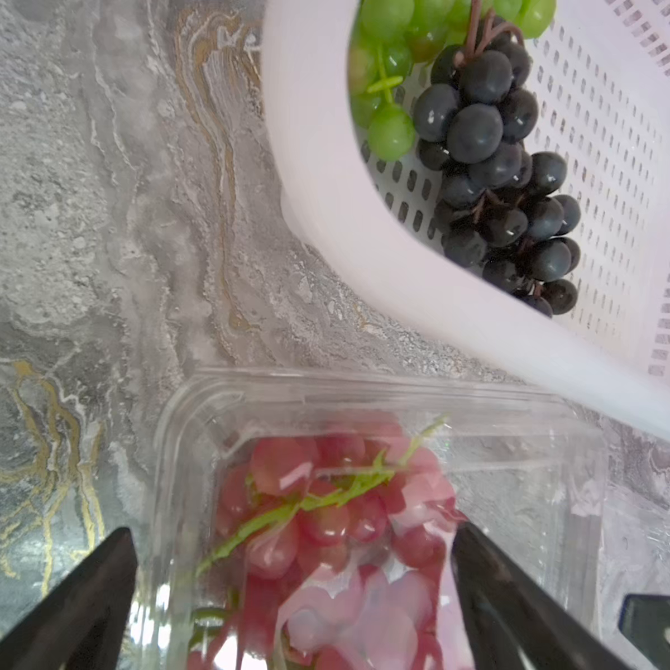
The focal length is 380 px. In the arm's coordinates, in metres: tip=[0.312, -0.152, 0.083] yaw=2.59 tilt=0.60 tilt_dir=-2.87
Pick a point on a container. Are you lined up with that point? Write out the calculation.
Container: pixel (521, 456)
Going straight down, the gripper lands at: (224, 450)
Gap right in the image: about 0.187 m
Gap up in the image: about -0.031 m
Image right, in the arm's axes = (cos(yaw), sin(yaw)) = (cos(2.59), sin(2.59)) = (-0.852, 0.524)
Image up, in the arm's axes = (-sin(yaw), cos(yaw)) = (-0.524, -0.852)
Move = gap right * image right + gap up * image up = 0.187 * (-0.852, 0.524) + (-0.031) * (-0.524, -0.852) = (-0.143, 0.124) m
Goal = tip + move = (0.312, -0.152) + (-0.143, 0.124) = (0.169, -0.028) m
Length of the move = sqrt((-0.143)^2 + 0.124^2) = 0.189 m
Lined up (within 0.02 m)? 0.189 >= 0.02, so no
